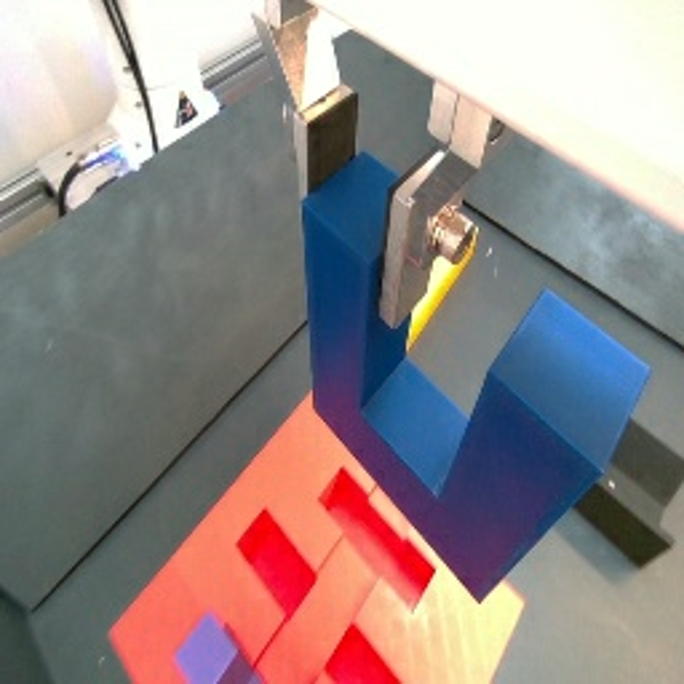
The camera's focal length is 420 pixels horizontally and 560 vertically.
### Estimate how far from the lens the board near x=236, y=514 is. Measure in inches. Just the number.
14.2

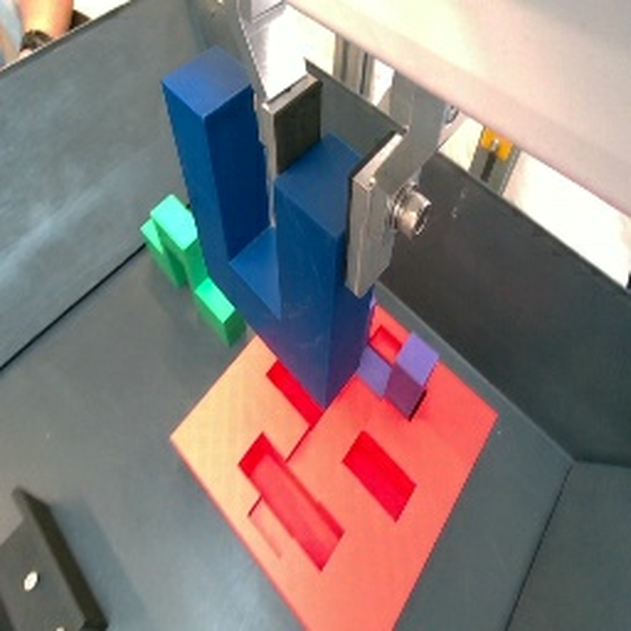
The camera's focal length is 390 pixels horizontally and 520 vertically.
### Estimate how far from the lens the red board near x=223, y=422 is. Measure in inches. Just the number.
14.8

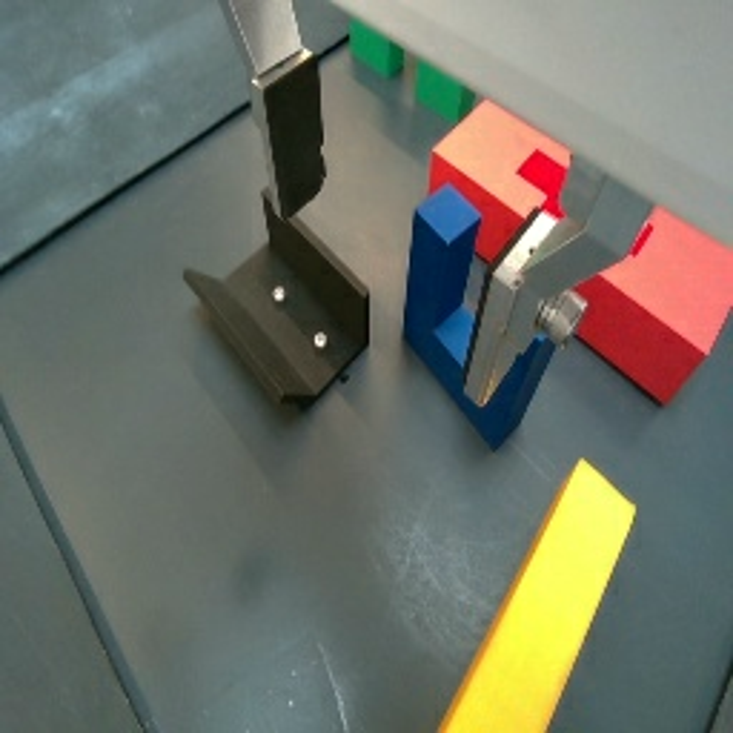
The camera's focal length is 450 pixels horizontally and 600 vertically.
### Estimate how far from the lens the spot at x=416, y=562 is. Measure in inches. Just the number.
11.3

